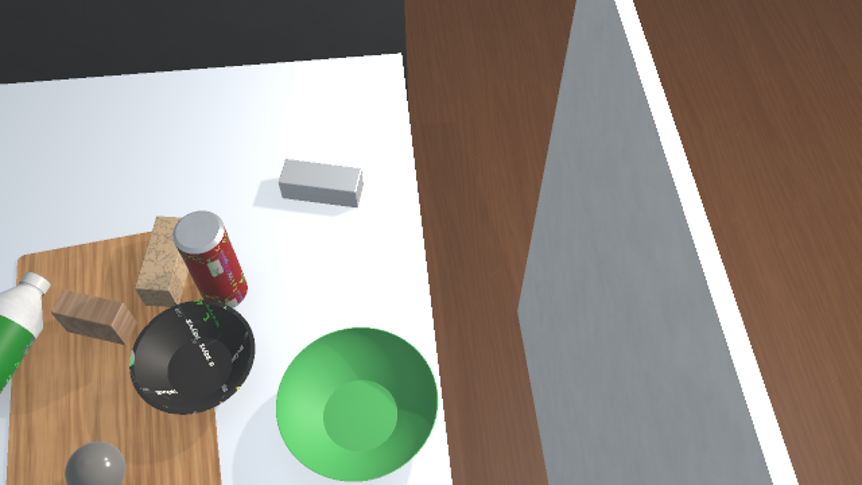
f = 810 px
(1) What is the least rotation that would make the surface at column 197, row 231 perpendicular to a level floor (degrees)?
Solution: 90 deg
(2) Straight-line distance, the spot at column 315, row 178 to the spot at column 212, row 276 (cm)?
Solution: 19.7 cm
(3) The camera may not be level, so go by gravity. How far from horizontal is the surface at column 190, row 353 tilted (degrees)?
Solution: 0 deg
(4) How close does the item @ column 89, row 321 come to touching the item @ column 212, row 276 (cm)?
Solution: 7.8 cm
